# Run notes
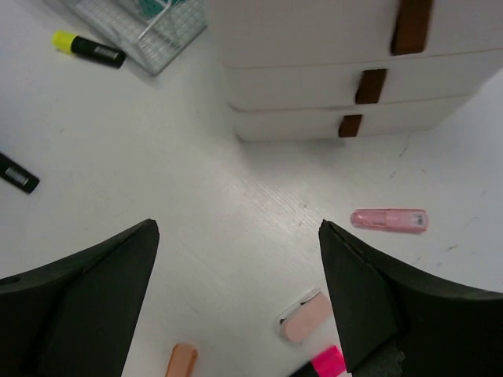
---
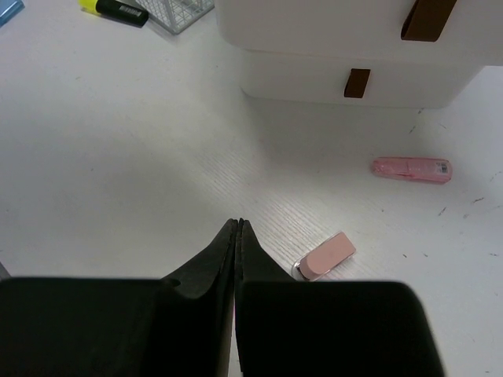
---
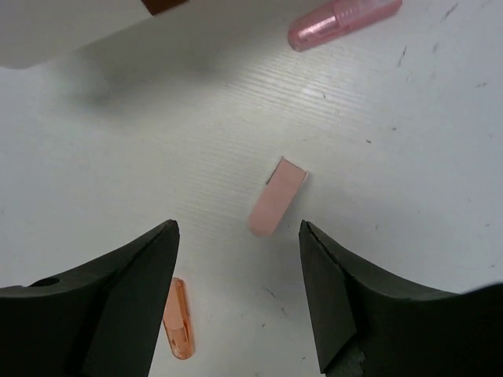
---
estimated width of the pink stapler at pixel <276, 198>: 2 centimeters
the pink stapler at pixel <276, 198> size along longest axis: 6 centimeters
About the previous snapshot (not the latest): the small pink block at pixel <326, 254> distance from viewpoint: 28 centimeters
